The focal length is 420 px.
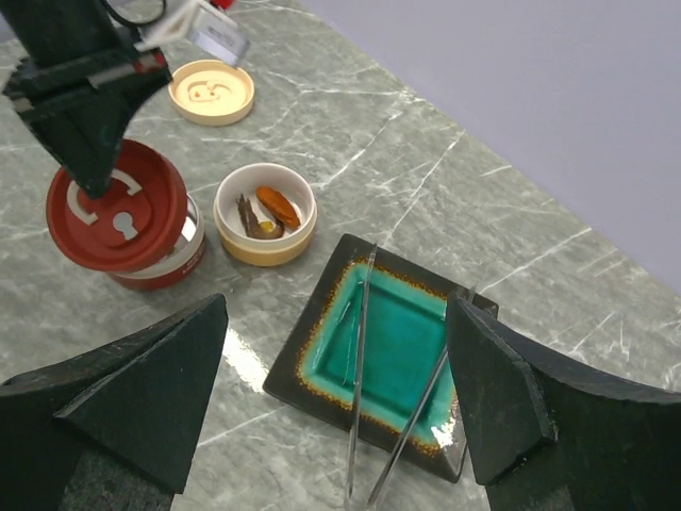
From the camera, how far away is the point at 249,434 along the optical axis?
0.40 meters

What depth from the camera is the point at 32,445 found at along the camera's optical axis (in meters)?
0.06

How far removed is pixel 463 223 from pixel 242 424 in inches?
14.81

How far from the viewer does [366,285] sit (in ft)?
1.57

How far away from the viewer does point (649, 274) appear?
59.4 centimetres

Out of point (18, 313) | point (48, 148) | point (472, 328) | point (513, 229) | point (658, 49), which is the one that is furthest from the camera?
point (513, 229)

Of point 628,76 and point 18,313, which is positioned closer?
point 18,313

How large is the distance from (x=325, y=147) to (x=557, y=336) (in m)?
0.40

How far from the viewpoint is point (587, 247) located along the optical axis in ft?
1.96

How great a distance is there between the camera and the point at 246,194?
0.50 m

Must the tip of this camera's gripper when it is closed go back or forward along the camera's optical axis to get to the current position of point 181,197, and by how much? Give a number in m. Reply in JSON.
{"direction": "forward", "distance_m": 0.204}

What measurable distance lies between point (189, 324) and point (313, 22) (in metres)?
0.76

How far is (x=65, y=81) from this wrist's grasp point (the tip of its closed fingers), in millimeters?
242

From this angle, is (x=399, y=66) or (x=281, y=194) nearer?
(x=281, y=194)

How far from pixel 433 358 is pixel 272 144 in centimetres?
35.7

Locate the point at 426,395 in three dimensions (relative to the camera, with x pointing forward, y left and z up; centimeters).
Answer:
(43.2, -8.0, -14.7)

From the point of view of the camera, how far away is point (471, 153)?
2.125 feet

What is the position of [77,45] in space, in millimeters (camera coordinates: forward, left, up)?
(262, 172, 132)

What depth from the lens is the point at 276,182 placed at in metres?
0.51

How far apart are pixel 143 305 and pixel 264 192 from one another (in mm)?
184

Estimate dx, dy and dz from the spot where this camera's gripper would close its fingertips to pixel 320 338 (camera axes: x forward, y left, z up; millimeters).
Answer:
(296, 24, -72)

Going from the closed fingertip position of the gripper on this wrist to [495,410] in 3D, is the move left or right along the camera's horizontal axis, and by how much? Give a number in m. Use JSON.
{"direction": "right", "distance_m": 0.039}

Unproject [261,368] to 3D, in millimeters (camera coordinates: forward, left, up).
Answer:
(435, 91, -120)

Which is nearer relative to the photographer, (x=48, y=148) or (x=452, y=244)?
(x=48, y=148)

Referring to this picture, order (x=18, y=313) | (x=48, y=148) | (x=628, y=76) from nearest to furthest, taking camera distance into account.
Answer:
(x=48, y=148), (x=18, y=313), (x=628, y=76)

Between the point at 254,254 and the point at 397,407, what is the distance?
0.722 feet

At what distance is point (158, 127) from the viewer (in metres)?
0.56
